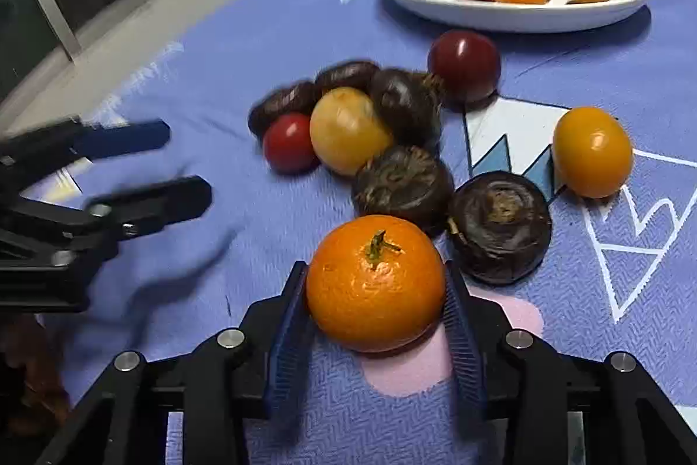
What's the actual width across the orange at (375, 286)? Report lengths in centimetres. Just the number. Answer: 4.3
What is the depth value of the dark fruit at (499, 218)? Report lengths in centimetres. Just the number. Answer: 12.0
